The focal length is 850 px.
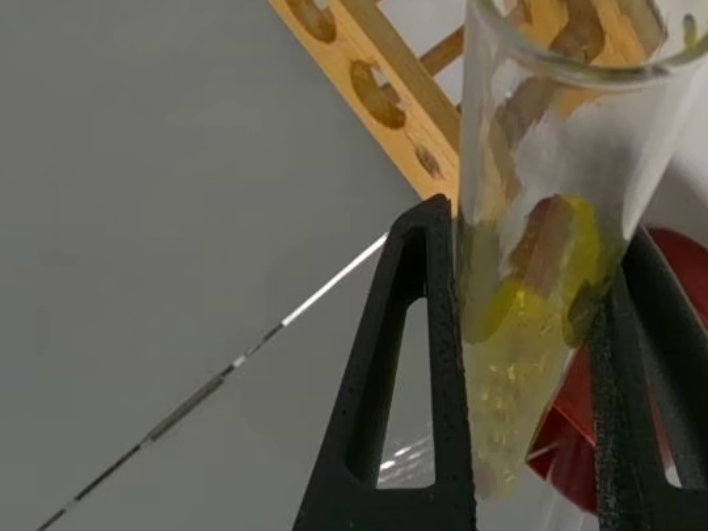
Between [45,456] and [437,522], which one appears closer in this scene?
[437,522]

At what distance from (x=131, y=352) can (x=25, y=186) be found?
0.092 meters

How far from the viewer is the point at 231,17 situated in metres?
0.442

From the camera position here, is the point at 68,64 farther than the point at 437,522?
Yes

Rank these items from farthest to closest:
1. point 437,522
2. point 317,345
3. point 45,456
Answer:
point 317,345 → point 45,456 → point 437,522

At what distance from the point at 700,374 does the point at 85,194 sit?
1.217 feet

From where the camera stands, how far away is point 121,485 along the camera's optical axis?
0.416 metres

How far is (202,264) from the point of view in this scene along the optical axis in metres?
0.431

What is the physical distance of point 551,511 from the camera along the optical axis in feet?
1.542

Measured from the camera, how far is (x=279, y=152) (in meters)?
0.445

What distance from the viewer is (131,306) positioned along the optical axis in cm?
42.2

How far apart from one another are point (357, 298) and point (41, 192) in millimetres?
161

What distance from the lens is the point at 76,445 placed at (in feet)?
1.353

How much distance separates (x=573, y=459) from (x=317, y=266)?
0.173m

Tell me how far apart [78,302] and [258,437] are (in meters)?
0.109

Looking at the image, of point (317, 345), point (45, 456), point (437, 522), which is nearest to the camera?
point (437, 522)

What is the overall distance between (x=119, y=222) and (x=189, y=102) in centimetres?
6.9

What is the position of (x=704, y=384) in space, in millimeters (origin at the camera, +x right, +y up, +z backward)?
(39, -13, -90)

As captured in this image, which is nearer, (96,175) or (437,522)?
(437,522)

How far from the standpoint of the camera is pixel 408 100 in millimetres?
222

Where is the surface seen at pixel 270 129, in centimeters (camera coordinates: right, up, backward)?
(-4.1, 7.0, -44.4)

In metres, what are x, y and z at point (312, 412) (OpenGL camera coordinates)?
(-0.020, -0.075, -0.441)

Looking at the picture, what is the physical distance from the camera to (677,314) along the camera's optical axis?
10.0 cm
